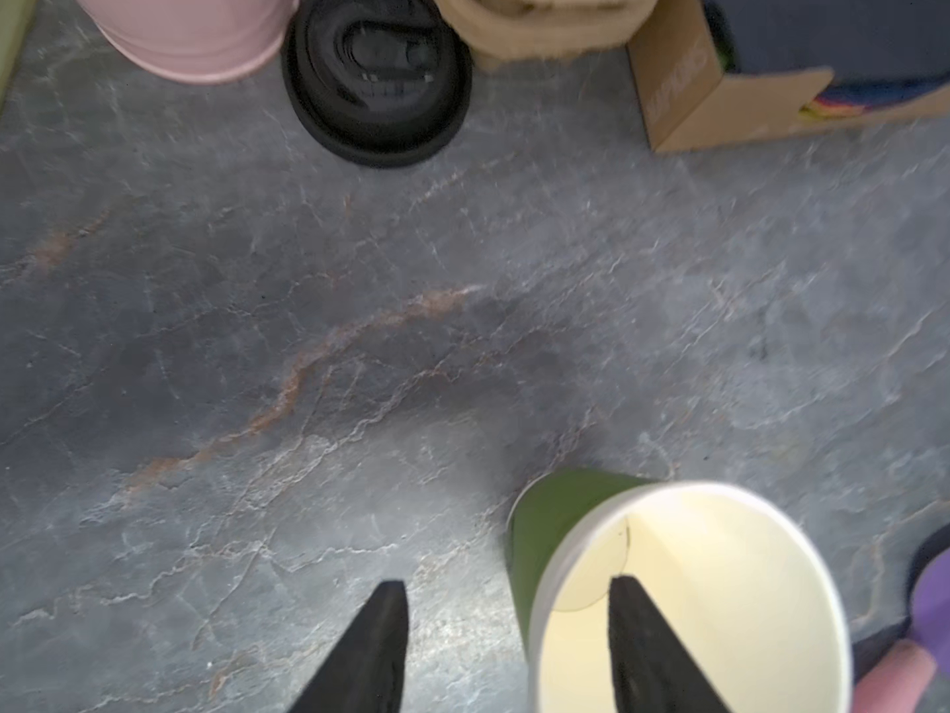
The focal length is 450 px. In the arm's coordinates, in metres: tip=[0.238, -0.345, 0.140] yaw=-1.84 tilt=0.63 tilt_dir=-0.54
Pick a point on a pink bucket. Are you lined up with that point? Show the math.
Pink bucket: pixel (194, 21)
Where the gripper would land if it went straight down: (446, 505)
Gap right in the image ~ -0.107 m
Gap up in the image ~ 0.188 m
Image right, in the arm's axes = (cos(yaw), sin(yaw)) = (cos(-1.84), sin(-1.84)) = (-0.266, -0.964)
Image up, in the arm's axes = (-sin(yaw), cos(yaw)) = (0.964, -0.266)
Move = gap right * image right + gap up * image up = -0.107 * (-0.266, -0.964) + 0.188 * (0.964, -0.266) = (0.210, 0.053) m
Goal = tip + move = (0.238, -0.345) + (0.210, 0.053) = (0.448, -0.292) m
Length of the move = sqrt(0.210**2 + 0.053**2) = 0.217 m
Lined up (within 0.02 m)? 0.217 >= 0.02, so no
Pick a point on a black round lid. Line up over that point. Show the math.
Black round lid: pixel (374, 59)
Where the gripper would land if it went straight down: (446, 505)
Gap right in the image ~ -0.037 m
Gap up in the image ~ 0.195 m
Image right, in the arm's axes = (cos(yaw), sin(yaw)) = (cos(-1.84), sin(-1.84)) = (-0.266, -0.964)
Image up, in the arm's axes = (-sin(yaw), cos(yaw)) = (0.964, -0.266)
Move = gap right * image right + gap up * image up = -0.037 * (-0.266, -0.964) + 0.195 * (0.964, -0.266) = (0.198, -0.016) m
Goal = tip + move = (0.238, -0.345) + (0.198, -0.016) = (0.436, -0.361) m
Length of the move = sqrt(0.198**2 + (-0.016)**2) = 0.199 m
Lined up before the move (within 0.02 m)? 0.199 >= 0.02, so no
